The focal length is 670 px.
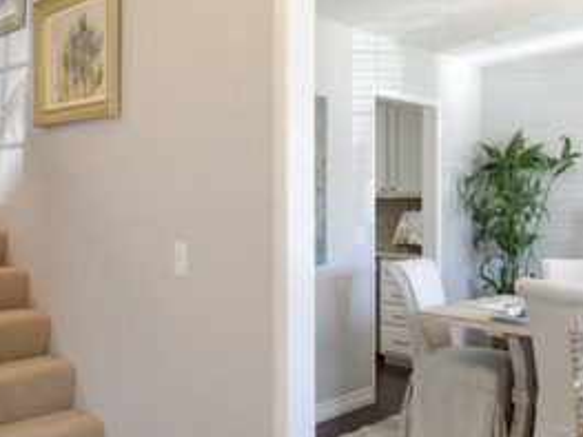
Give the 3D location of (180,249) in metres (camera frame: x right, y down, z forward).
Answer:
(-0.40, 0.11, 2.34)

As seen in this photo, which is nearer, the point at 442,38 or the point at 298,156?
the point at 298,156

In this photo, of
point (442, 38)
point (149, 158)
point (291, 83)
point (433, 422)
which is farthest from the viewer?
point (442, 38)

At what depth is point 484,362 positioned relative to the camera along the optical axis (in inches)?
137

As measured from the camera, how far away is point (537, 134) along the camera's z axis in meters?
5.74

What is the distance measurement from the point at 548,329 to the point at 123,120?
190cm

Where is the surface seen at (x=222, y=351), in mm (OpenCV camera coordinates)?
(-235, 447, 2186)

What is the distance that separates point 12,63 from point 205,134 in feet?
5.70

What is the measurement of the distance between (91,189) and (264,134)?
3.38 feet

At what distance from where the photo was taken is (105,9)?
2632 millimetres

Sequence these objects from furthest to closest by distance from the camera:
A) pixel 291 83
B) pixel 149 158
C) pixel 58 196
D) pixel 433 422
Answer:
pixel 433 422
pixel 58 196
pixel 149 158
pixel 291 83

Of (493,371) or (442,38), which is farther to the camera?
(442,38)

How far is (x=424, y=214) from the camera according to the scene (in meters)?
5.48

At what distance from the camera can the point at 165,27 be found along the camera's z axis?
2.42m

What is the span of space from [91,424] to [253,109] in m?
1.49

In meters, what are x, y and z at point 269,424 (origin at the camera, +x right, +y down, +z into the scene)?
(-0.07, 0.64, 2.03)

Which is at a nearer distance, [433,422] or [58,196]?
[58,196]

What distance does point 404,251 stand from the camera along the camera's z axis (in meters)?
6.05

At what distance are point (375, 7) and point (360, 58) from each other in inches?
19.9

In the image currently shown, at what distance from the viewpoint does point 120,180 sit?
260 centimetres

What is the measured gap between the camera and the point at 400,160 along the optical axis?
21.1 ft

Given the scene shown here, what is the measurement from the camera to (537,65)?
579 cm

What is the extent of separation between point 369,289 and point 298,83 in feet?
9.01
